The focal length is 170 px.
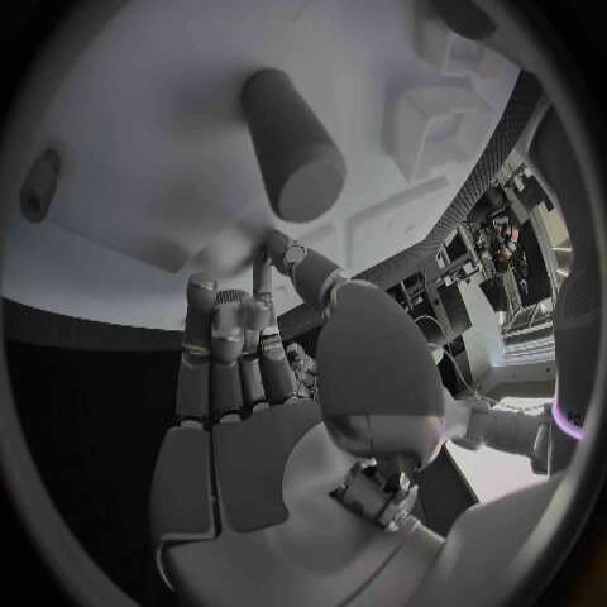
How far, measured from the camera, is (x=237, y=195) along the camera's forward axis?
71mm

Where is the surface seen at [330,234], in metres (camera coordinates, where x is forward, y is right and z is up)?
(0.143, 0.027, 0.048)

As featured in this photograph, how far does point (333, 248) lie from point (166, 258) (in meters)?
0.141

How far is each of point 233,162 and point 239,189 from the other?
0.013 metres

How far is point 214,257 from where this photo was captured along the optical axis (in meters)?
0.109

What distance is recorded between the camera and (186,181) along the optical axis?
5.2 centimetres

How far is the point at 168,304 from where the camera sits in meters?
0.131

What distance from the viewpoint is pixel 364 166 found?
0.089 meters

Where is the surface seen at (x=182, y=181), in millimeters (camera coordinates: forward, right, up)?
(51, -46, 38)

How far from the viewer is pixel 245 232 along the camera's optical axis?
0.103 meters

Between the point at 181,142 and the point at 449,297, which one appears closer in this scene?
the point at 181,142

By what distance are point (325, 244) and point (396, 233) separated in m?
0.102

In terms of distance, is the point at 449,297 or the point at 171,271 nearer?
the point at 171,271

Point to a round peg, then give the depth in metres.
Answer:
(299, 144), 0.023 metres

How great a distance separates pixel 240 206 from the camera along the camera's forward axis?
0.078 m

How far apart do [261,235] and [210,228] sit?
0.039 meters

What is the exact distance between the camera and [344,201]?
0.113 meters

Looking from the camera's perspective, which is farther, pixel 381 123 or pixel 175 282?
pixel 175 282
